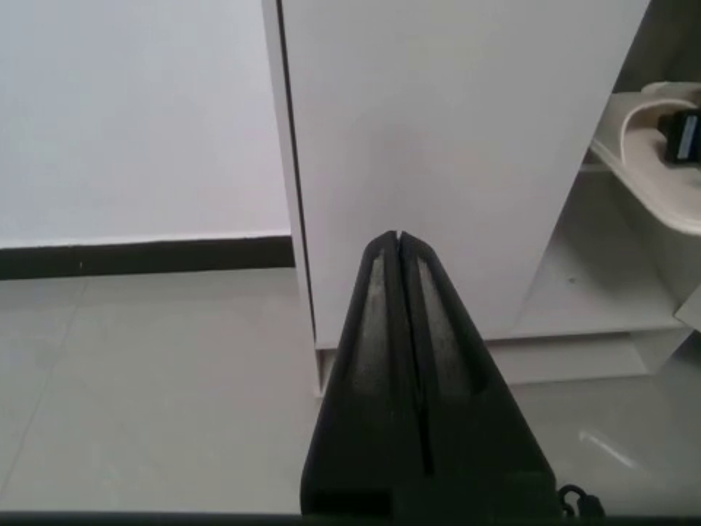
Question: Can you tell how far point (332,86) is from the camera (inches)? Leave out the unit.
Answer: 10.8

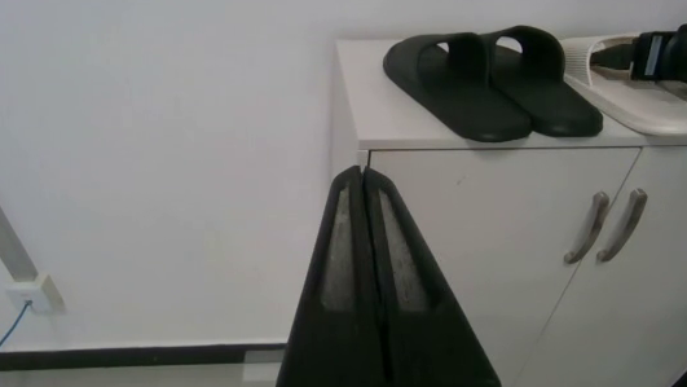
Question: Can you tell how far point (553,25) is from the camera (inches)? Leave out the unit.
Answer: 19.8

